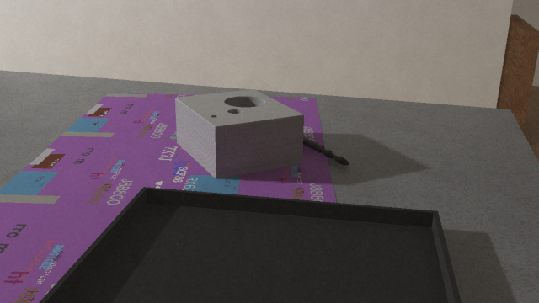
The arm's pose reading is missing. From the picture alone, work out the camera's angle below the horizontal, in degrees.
Roughly 20°.

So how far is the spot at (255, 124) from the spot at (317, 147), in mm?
Roughly 105 mm.

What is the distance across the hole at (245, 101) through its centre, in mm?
Roughly 49 mm.

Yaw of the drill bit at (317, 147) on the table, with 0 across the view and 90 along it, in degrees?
Roughly 59°.

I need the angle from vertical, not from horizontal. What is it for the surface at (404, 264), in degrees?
Roughly 90°.

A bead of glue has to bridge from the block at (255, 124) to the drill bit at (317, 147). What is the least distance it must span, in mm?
Roughly 31 mm.

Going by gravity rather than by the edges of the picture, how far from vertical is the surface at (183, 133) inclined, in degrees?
Roughly 0°.

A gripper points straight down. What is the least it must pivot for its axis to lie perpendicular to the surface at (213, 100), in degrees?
Roughly 0°.

